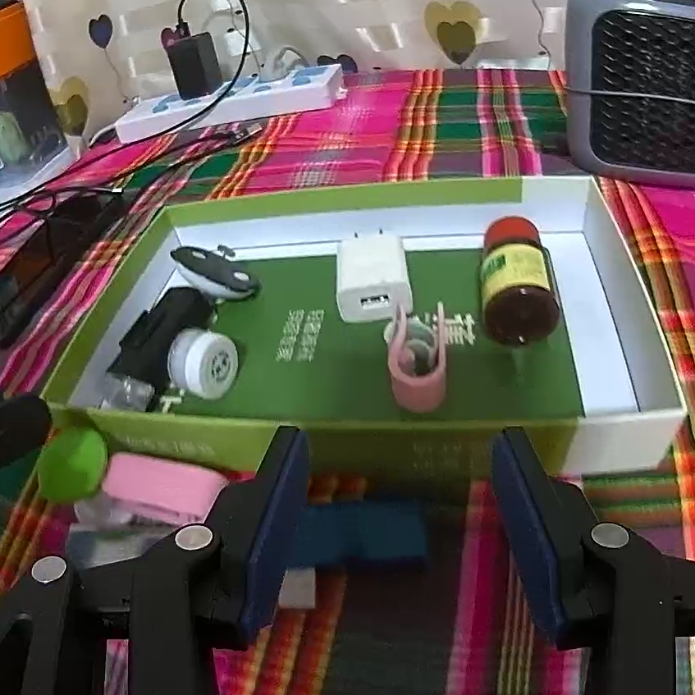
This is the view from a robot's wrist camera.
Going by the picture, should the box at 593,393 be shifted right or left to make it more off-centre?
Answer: right
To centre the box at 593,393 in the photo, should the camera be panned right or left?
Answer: right
